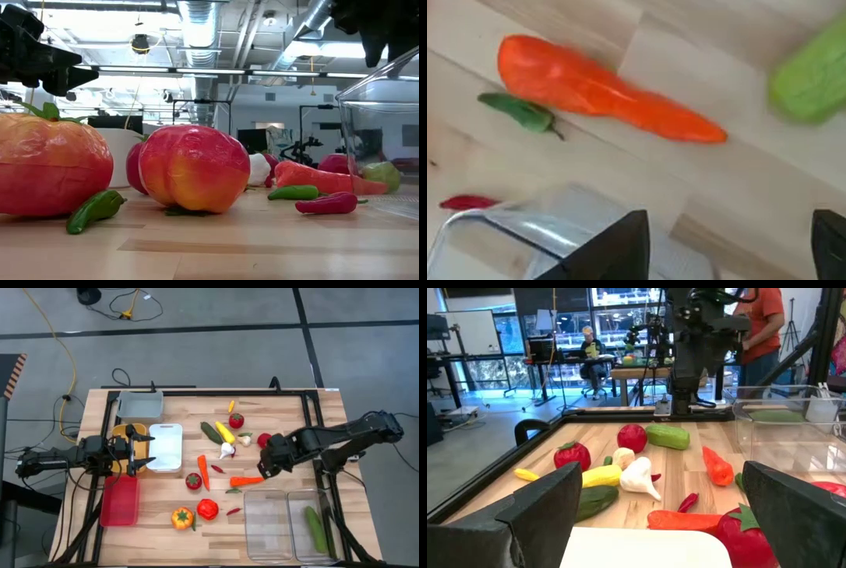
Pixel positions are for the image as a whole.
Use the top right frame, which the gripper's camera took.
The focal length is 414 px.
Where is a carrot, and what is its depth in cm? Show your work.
Position in the image: (604, 90)
Edge pixels: (498, 57), (726, 133)
Apparent size = √((726 - 498)² + (133 - 57)²) = 240 px
Actual size ≈ 14.2 cm
Depth = focal length × actual size / apparent size = 414 × 14.2 / 240 = 24.5 cm
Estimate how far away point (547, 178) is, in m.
0.290
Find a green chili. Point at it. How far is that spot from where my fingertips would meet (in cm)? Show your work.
Where the fingertips would meet: at (732, 230), depth ≈ 10.9 cm
Green chili: at (517, 113), depth ≈ 27.1 cm
Forward = object depth - fingertip depth = 27.1 - 10.9 = 16.2 cm
Right of the fingertips ≈ -12.6 cm
Down from the fingertips ≈ -4.9 cm
Total distance = √(forward² + right² + down²) = √(16.2² + (-12.6)² + (-4.9)²) = 21.1 cm
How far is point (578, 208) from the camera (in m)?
0.292
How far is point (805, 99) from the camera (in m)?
0.221
